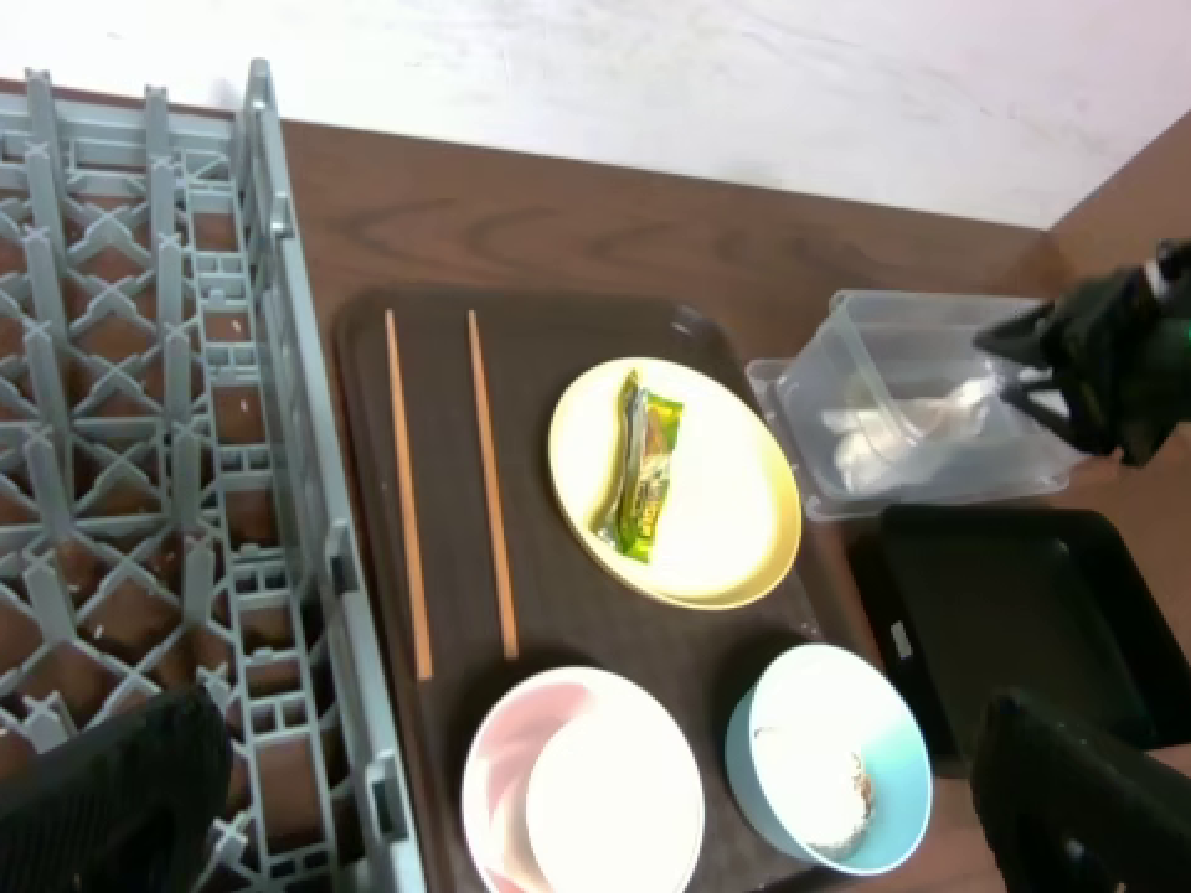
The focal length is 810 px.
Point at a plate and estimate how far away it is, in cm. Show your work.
Location: (728, 532)
Edge pixels: (573, 384), (774, 586)
Apparent size = sqrt((774 - 573)^2 + (586 - 384)^2) = 285 px
Real size ≈ 18.6 cm
Depth = focal length * real size / apparent size = 810 * 18.6 / 285 = 52.9 cm
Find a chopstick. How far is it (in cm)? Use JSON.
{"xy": [480, 388], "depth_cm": 51.8}
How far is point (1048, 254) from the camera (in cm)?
97.4
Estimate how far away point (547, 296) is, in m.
0.569
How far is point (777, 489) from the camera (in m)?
0.567
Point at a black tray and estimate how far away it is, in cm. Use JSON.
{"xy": [1006, 594], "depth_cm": 62.4}
